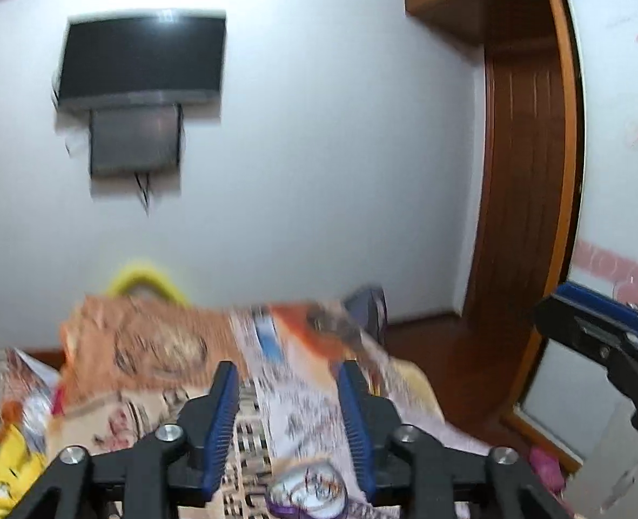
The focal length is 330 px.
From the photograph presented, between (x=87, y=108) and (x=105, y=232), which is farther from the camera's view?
(x=105, y=232)

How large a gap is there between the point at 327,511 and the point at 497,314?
6.732 ft

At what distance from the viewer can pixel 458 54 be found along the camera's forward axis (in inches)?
72.13

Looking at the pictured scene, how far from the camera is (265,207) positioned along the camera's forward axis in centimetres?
154.7

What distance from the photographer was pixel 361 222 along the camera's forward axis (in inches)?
71.06

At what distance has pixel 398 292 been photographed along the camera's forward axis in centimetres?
207.2

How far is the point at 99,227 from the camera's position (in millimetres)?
1220

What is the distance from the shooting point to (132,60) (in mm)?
1044

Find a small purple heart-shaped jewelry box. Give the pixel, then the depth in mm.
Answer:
[308, 495], 326 mm

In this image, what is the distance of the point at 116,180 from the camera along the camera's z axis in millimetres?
1211

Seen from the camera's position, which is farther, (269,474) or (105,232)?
(105,232)

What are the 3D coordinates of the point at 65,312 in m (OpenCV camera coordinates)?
(-1.185, 0.228, 1.212)

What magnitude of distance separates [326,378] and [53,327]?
138.5cm

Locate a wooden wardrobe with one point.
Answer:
(526,154)

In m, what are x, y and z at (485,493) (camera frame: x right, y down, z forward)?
(0.044, 0.058, 0.061)

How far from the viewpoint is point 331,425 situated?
19.37 inches

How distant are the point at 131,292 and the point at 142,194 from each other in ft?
1.457

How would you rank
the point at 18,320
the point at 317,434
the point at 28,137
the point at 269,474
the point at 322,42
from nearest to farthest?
the point at 269,474, the point at 317,434, the point at 28,137, the point at 18,320, the point at 322,42

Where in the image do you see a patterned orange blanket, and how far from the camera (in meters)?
(138,338), 0.629 meters

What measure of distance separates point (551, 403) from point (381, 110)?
1652 millimetres
